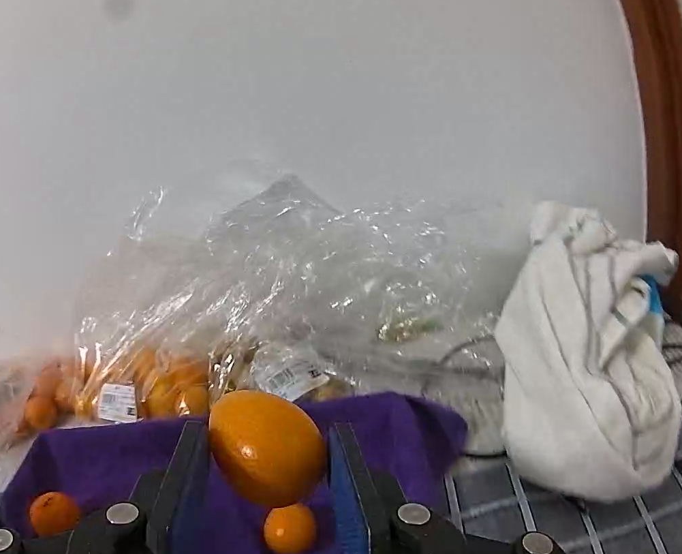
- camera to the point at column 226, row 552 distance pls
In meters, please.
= 0.217
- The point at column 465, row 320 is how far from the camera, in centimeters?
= 36.4
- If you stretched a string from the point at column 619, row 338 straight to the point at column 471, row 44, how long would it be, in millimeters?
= 296
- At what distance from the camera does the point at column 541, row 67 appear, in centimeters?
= 36.4
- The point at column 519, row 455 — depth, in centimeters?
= 22.8
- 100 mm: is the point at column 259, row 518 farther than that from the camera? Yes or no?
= yes
